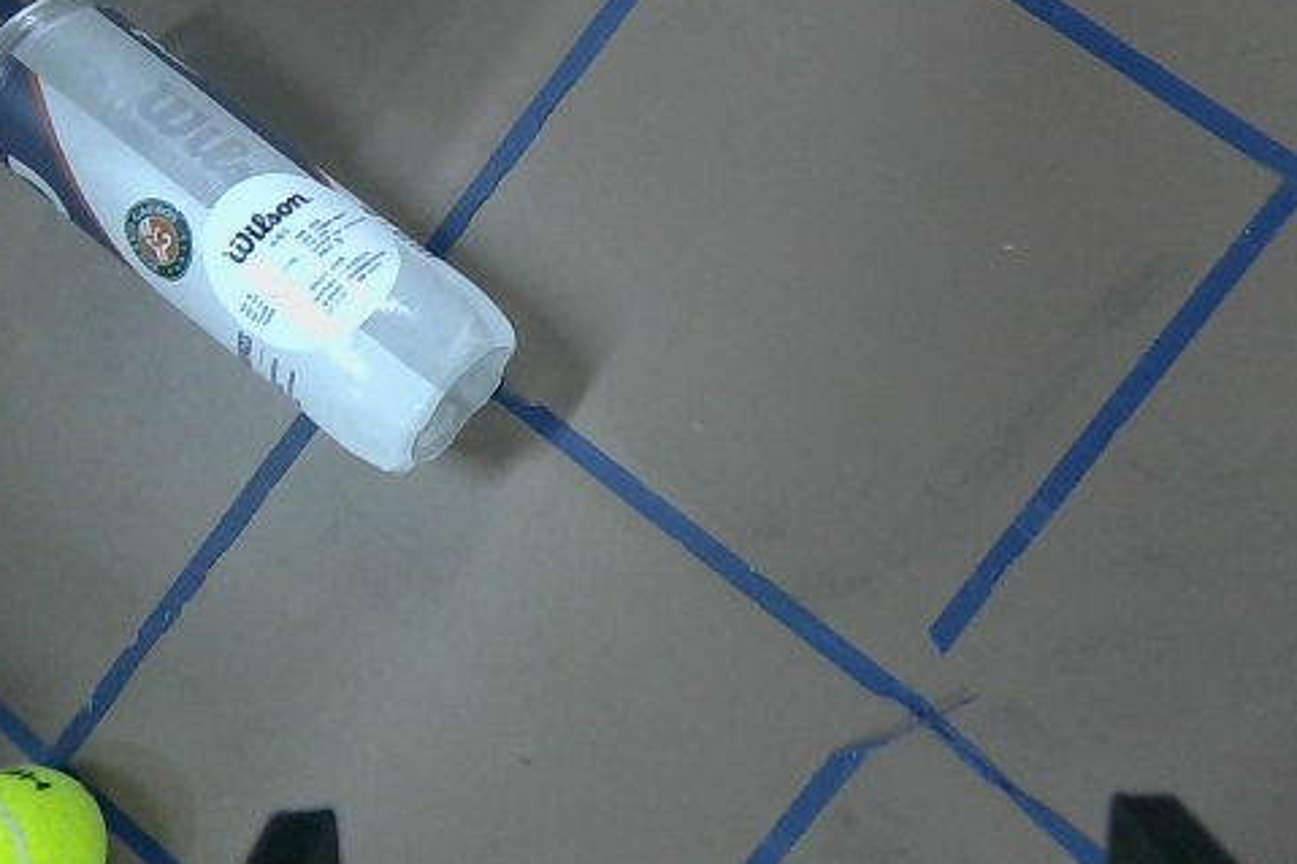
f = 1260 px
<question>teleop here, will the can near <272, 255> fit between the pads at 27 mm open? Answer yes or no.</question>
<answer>no</answer>
